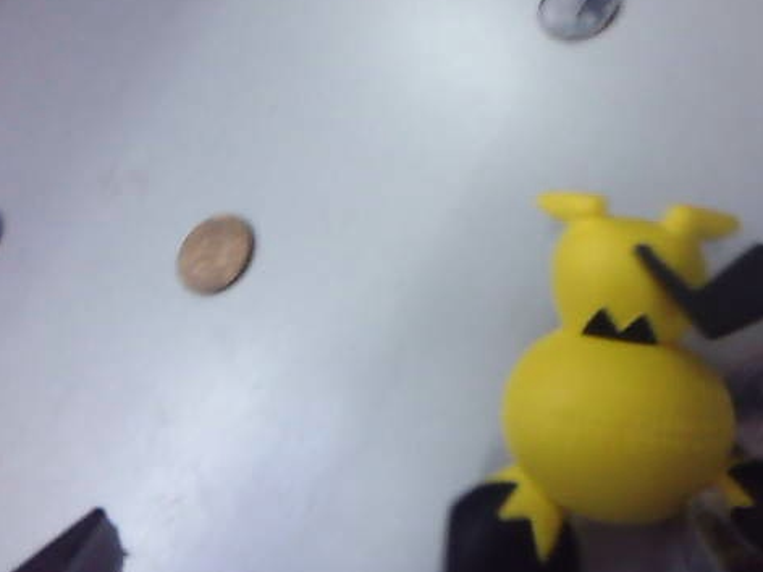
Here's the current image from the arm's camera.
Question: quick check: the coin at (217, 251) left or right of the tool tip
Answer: For the coin at (217, 251), it's left.

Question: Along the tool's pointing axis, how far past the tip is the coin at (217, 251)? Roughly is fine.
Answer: 8 cm forward.

